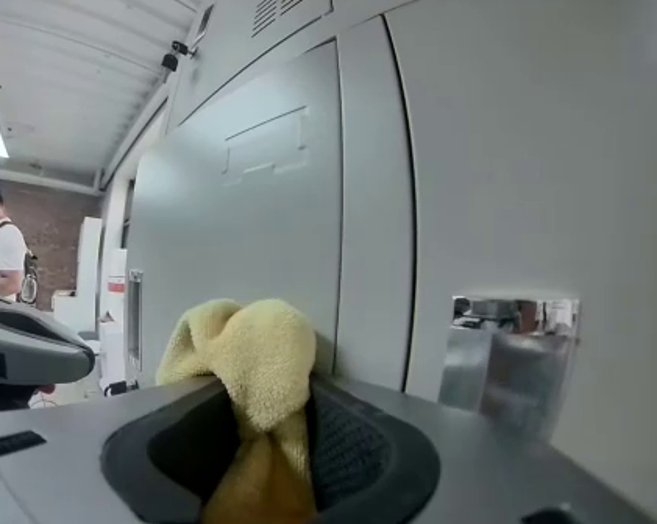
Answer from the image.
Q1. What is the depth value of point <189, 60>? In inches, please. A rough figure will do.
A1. 10 inches or so.

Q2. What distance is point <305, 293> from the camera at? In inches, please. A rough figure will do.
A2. Approximately 4 inches.

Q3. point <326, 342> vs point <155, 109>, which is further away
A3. It's point <155, 109>.

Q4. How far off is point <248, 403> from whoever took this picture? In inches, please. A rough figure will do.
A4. It's 3 inches away.

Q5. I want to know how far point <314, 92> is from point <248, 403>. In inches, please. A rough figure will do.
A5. I get 6 inches.

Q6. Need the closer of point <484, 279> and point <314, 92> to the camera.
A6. Point <484, 279> is nearer.

